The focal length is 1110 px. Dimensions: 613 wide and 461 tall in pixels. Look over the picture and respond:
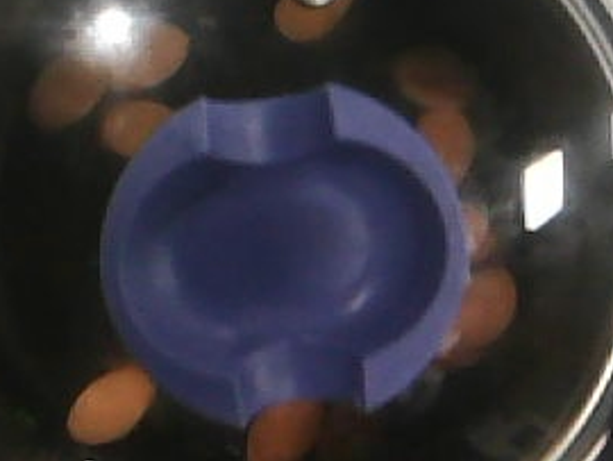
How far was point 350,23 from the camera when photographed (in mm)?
313

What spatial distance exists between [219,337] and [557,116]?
0.106m

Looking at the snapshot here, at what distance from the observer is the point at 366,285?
19.2 cm

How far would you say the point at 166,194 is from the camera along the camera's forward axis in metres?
0.183

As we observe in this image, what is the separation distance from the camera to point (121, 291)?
18.2cm

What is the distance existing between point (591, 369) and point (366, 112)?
8.8cm

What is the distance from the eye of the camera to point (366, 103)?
19.0 cm

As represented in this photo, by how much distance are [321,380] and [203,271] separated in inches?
1.10

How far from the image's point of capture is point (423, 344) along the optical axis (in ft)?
0.628

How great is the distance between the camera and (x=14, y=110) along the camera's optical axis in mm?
304

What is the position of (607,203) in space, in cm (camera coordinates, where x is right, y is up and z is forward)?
(6.4, 0.6, 24.4)

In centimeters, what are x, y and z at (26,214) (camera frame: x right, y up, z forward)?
(-7.8, 0.4, 30.8)

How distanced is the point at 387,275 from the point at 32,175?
0.488 feet

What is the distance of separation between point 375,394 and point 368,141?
0.043 m

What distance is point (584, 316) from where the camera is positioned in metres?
0.245

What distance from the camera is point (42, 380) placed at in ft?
0.959

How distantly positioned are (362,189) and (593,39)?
0.080 m

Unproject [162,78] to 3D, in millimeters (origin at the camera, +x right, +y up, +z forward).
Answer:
(-41, 43, 311)
